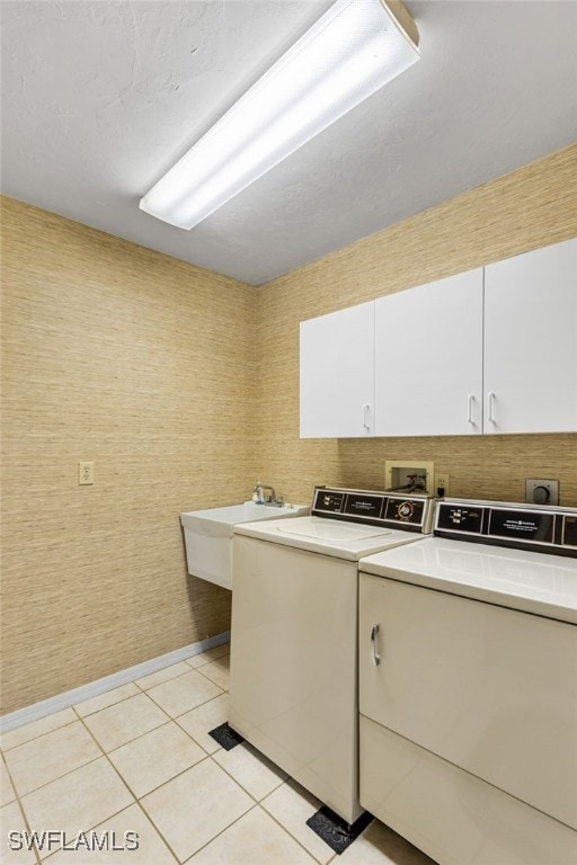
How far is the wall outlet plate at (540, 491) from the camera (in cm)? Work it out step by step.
Opposite edges: (524, 491), (559, 491)
Physical span ≈ 14.1 cm
Apparent span = 559 - 524 = 35 px
Focal length ≈ 410 px
Depth = focal length * physical span / apparent span = 410 * 14.1 / 35 = 165.2 cm
